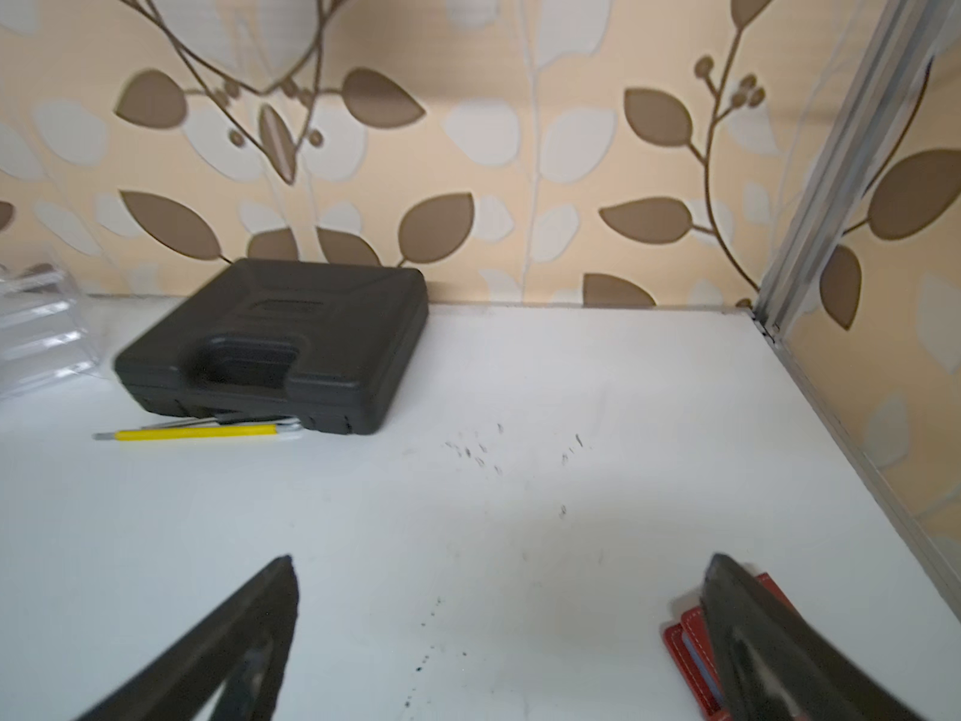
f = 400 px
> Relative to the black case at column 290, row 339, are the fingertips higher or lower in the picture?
lower
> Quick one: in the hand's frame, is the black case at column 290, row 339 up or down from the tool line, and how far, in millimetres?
down 64 mm
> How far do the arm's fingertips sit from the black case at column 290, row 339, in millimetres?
331 mm
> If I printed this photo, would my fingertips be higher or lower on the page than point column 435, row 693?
higher
